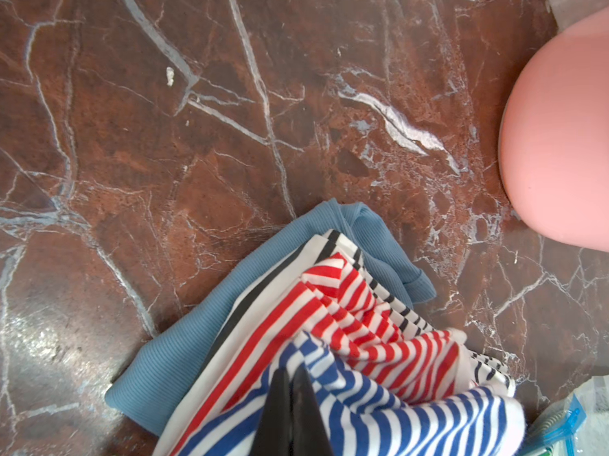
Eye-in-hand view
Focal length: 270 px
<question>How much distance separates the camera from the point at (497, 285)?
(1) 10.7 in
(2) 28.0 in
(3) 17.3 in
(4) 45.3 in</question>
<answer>(1) 10.7 in</answer>
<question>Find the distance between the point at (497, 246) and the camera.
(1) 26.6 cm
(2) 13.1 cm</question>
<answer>(1) 26.6 cm</answer>
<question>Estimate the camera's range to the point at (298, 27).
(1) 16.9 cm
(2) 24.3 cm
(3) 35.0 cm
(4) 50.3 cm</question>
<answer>(1) 16.9 cm</answer>
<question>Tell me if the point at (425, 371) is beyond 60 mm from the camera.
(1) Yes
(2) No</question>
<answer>(1) Yes</answer>
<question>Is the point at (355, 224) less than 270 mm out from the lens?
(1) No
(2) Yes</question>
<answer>(2) Yes</answer>
